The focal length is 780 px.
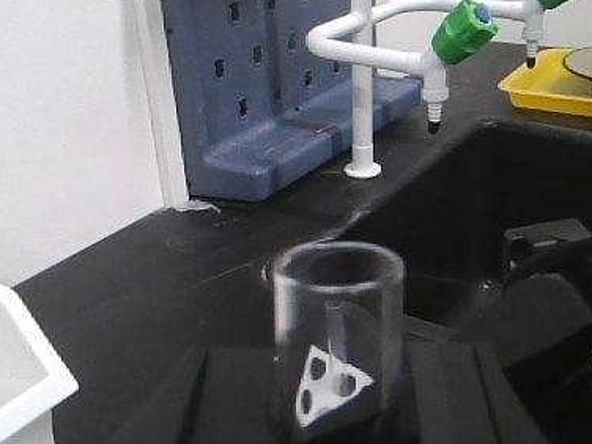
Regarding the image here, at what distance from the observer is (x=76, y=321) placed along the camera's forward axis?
68.8cm

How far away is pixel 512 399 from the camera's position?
0.103 m

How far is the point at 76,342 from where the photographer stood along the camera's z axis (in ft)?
2.167

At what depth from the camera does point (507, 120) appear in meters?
1.049

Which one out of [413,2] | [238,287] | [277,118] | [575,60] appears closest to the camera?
[238,287]

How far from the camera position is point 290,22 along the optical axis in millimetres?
964

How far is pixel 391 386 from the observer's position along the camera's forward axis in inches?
4.17

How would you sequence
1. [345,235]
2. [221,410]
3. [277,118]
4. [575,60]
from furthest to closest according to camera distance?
[575,60], [277,118], [345,235], [221,410]

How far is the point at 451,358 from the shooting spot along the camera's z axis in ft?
0.377

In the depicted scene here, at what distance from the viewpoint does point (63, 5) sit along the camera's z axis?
72.7cm

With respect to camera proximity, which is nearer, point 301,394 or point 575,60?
point 301,394

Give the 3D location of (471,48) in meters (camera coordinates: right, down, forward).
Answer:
(0.150, -0.148, 0.656)

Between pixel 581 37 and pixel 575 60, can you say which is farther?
pixel 581 37

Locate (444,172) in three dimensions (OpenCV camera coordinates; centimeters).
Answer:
(18.9, -6.2, 97.3)

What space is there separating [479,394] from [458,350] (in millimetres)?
13

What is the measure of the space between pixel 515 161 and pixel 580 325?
855 mm

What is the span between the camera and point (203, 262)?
2.522 ft

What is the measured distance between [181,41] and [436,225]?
38.8cm

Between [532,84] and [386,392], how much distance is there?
1164mm

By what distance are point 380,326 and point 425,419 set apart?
0.048 feet

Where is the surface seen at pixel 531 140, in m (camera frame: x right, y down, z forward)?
(0.310, -0.106, 1.007)

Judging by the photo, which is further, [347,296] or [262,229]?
[262,229]

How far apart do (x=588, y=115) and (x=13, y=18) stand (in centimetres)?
75.9
